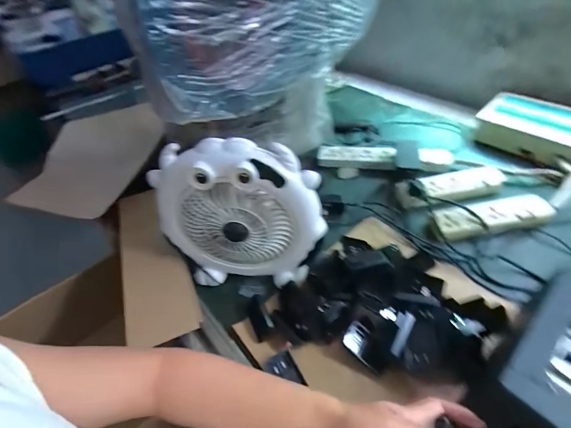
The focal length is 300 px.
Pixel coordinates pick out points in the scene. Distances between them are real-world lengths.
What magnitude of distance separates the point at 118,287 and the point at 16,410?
0.848 m

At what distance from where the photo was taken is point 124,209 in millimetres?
606

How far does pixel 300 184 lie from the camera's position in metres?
0.405

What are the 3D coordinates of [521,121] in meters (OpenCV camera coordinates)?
(0.552, -0.217, 0.694)

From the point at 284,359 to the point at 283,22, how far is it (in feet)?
1.631

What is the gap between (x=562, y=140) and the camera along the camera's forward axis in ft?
2.140

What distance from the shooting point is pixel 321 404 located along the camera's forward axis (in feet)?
1.059

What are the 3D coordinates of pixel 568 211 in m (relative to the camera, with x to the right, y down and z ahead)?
(0.541, -0.006, 0.568)

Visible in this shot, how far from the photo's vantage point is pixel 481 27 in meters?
0.743

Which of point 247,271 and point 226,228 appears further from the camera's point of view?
point 247,271

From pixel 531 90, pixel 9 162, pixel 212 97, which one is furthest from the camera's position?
pixel 9 162

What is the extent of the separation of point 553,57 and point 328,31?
0.598 m

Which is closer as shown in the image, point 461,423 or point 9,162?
point 461,423

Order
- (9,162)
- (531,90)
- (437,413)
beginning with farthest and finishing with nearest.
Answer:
(9,162) > (531,90) > (437,413)

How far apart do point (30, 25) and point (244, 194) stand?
2.106 m

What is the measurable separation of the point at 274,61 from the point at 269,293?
0.394m

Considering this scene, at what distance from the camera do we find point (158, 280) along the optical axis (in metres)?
0.538

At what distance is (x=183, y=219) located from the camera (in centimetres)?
46.0

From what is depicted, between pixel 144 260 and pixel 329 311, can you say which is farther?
pixel 144 260

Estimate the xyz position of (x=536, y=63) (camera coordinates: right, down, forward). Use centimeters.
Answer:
(61.7, -37.0, 73.1)

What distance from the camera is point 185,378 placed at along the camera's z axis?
0.341m

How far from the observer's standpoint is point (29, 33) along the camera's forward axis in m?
1.676

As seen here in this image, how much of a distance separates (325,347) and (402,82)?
0.880m
